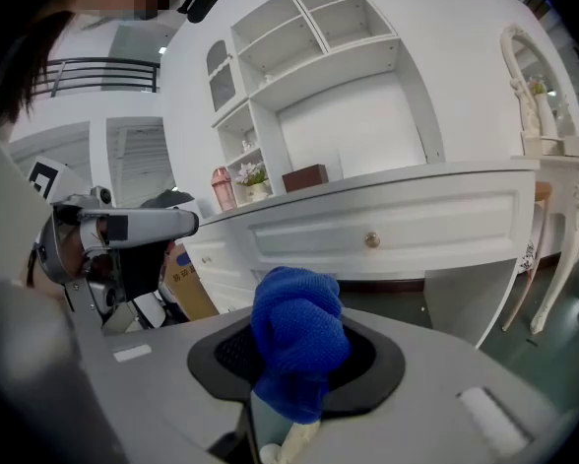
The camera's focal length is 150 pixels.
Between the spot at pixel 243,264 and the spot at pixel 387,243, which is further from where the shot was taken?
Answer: spot at pixel 243,264
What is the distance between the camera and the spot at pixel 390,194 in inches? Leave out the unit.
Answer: 6.8
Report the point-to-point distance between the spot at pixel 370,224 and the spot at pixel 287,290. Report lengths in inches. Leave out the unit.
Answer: 7.2
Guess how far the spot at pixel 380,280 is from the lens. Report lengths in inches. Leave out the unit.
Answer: 32.5
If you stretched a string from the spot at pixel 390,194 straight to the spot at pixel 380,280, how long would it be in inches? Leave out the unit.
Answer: 34.1
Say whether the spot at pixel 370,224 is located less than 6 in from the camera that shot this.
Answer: No.
